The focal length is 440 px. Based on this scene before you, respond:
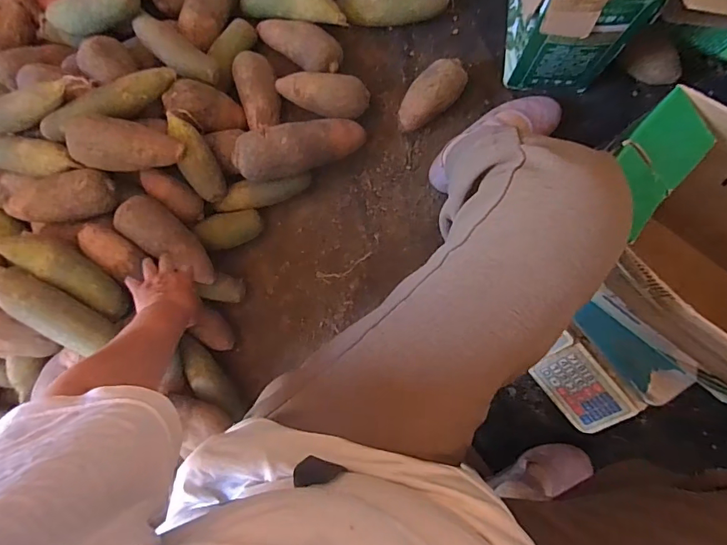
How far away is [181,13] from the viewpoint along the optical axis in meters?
0.727

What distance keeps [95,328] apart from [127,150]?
25.1cm

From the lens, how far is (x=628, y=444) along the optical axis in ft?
2.335

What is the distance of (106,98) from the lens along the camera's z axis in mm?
644

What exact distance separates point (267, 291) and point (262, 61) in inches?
15.67

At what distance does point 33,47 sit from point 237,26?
392mm

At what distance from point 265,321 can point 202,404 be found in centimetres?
16.2

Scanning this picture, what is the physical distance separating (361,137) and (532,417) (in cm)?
53.2

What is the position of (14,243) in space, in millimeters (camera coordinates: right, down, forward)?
(-474, -39, 590)

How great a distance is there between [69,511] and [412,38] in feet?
2.635

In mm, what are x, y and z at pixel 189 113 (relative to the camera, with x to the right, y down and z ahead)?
(-279, -255, 693)

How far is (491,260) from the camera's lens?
1.036ft

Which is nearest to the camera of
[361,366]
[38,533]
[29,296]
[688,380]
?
[38,533]

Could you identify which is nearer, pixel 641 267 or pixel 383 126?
pixel 641 267

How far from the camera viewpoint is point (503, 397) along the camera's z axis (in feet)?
2.392

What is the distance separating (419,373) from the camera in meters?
0.345

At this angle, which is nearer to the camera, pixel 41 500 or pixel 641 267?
pixel 41 500

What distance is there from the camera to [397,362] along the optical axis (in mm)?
350

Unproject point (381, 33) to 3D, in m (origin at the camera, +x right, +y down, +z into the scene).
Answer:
(0.031, -0.427, 0.772)

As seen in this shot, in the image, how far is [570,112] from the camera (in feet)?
2.511

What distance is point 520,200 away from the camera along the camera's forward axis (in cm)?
31.4

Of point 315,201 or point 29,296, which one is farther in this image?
point 315,201

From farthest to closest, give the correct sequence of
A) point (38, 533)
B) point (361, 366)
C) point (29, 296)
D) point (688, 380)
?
point (688, 380), point (29, 296), point (361, 366), point (38, 533)
